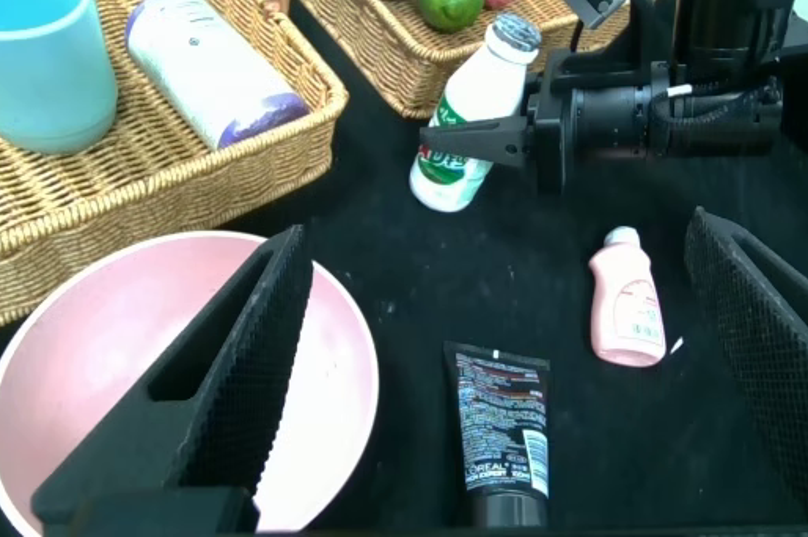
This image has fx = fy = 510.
Suppose the picture is reflected across a vertical line. Would the black squeeze tube then sit to the right or left of the pale pink bottle @ x=629, y=335? Right
Would a gripper nudging the pink bowl @ x=109, y=319 straight to the image's closest side edge push it right or left? Left
Which way would a fan aimed from the pale pink bottle @ x=629, y=335 at the black squeeze tube push the air, right or left as seen by the camera? Left
With sorted(objs, key=lambda o: -o.x), would the pink bowl @ x=109, y=319 appear before or after a detection at the image's centre column? After
